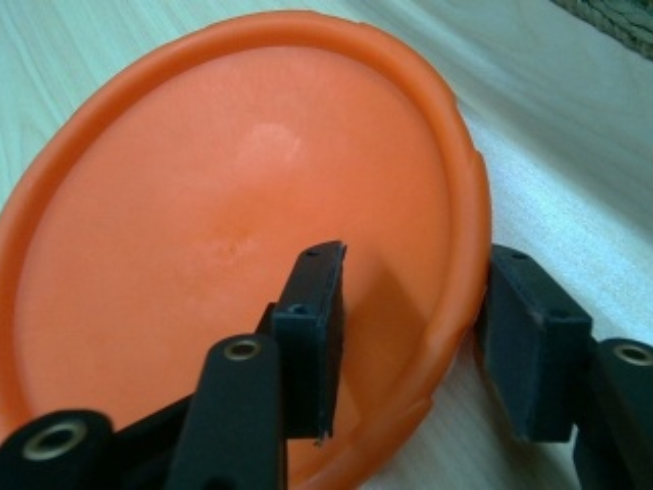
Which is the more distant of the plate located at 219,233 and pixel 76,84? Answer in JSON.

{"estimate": "pixel 76,84"}

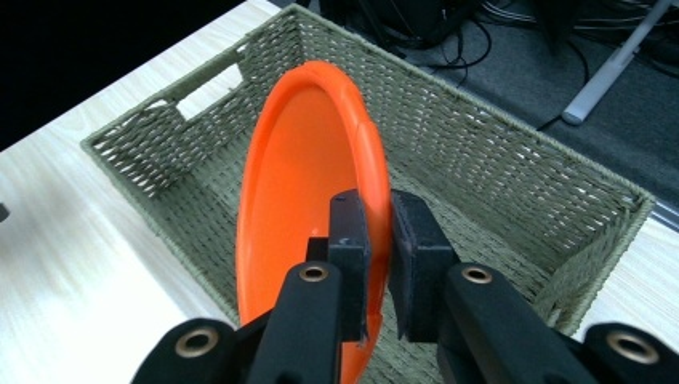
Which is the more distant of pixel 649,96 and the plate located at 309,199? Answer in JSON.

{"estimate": "pixel 649,96"}

